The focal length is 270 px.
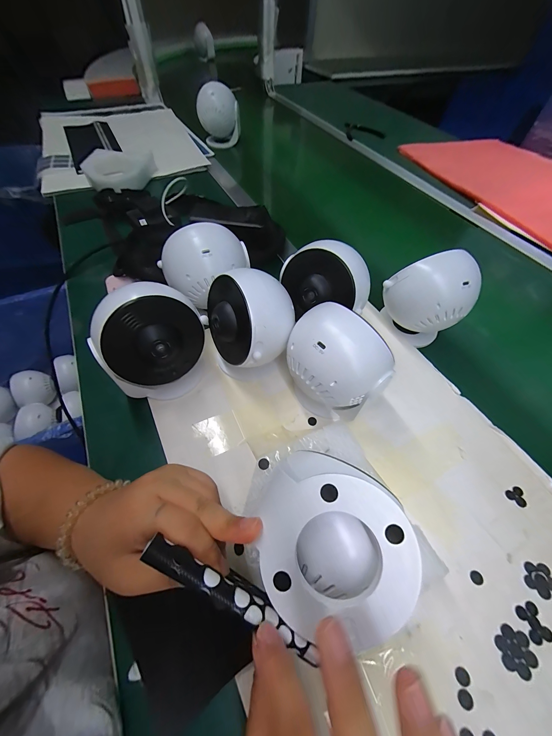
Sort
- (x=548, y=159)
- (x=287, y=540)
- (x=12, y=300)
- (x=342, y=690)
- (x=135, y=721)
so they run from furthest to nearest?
(x=548, y=159)
(x=12, y=300)
(x=135, y=721)
(x=287, y=540)
(x=342, y=690)

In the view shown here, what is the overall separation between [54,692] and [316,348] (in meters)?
0.29

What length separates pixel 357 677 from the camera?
0.10m

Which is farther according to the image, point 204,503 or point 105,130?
point 105,130

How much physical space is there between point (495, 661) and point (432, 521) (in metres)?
0.10

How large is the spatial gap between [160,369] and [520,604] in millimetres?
393

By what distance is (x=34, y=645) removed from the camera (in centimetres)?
16.7

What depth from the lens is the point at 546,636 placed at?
22.1 cm

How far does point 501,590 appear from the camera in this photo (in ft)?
0.78

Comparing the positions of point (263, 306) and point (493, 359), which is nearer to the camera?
point (263, 306)

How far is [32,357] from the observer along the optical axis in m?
0.73

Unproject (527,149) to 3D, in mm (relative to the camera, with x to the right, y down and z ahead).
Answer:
(760, -658, 819)

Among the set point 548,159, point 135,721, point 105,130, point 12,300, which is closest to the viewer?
point 135,721

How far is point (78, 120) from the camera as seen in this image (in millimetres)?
889

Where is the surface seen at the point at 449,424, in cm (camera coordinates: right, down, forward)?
(20.5, 6.6, 32.1)

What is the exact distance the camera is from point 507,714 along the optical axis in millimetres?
196

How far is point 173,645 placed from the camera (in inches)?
8.29

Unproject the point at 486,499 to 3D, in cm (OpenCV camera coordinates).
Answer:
(21.5, 13.5, 27.7)

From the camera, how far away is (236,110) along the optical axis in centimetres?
70.2

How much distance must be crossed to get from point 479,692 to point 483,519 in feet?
0.41

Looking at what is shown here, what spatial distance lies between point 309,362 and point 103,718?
28.5 centimetres

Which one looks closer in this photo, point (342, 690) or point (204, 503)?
point (342, 690)

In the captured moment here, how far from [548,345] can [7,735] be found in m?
1.35
